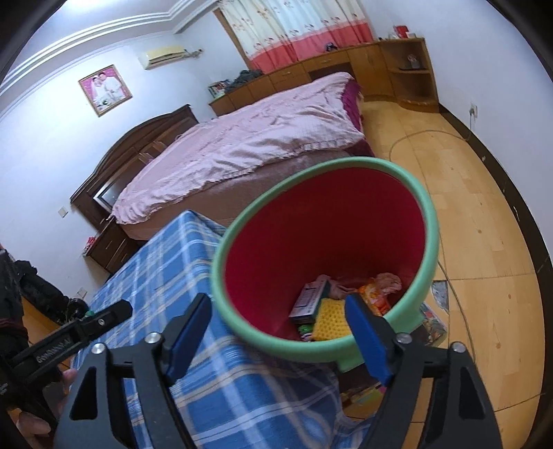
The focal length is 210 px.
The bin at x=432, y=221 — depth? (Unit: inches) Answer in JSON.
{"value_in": 5.7}
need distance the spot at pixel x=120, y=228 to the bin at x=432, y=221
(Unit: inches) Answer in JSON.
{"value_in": 82.1}
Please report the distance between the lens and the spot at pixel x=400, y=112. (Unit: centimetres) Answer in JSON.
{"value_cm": 161.5}
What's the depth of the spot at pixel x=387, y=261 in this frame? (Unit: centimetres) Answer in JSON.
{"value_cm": 32.6}
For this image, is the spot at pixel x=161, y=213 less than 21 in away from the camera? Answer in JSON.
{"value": false}
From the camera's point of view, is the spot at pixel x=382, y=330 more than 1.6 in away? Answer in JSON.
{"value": true}
